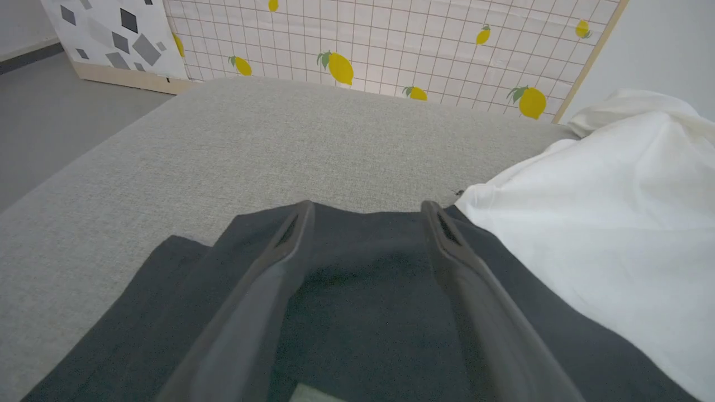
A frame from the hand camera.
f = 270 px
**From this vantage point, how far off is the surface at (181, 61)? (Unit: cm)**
Close to 95.3 centimeters.

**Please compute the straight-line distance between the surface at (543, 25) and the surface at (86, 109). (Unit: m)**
~1.495 meters

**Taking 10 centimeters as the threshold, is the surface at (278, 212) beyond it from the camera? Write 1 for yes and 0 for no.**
1

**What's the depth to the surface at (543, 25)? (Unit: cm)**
Looks like 67.9 centimeters.

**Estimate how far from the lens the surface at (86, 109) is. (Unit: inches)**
The surface at (86, 109) sits about 37.7 inches away.

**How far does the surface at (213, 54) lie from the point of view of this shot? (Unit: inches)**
About 36.1 inches.

